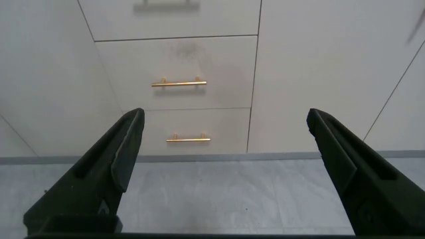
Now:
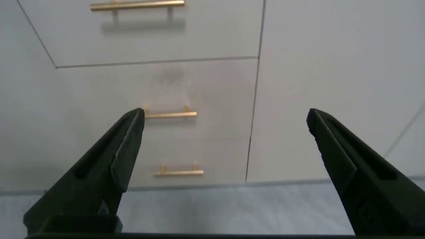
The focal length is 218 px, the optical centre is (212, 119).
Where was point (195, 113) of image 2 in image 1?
[205, 82]
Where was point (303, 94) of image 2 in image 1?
[295, 69]
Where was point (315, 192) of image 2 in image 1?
[309, 165]
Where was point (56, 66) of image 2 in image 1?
[94, 40]
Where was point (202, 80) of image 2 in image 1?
[211, 54]
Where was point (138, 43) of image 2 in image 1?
[161, 21]
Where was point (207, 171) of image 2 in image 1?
[213, 139]
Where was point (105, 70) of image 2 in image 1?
[133, 44]
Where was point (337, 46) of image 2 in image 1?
[321, 26]
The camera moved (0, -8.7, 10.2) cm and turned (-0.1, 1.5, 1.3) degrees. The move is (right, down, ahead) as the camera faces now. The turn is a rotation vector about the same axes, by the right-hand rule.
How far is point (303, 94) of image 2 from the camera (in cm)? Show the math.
Match in image 1: (295, 69)
Lens distortion: small
With the camera's turn undone = (295, 69) rotated by (0.1, -1.5, -1.3) degrees = (287, 67)
Shift in y = 67 - 94 = -27 px
Pixels from centre = 67 - 119 = -52 px
Depth = (focal length * move down - pixels from centre * move ahead) / shift = (218 * (-8.7) - (-52) * 10.2) / (-27) = (-1896.6 - (-530.4)) / (-27) = -1366.2 / (-27) = 50.6 cm
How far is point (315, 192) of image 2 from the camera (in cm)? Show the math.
Match in image 1: (309, 165)
Lens distortion: small
With the camera's turn undone = (309, 165) rotated by (0.1, -1.5, -1.3) degrees = (303, 162)
Shift in y = 162 - 192 = -30 px
Pixels from centre = 162 - 119 = 43 px
Depth = (focal length * move down - pixels from centre * move ahead) / shift = (218 * (-8.7) - 43 * 10.2) / (-30) = (-1896.6 - 438.6) / (-30) = -2335.2 / (-30) = 77.8 cm
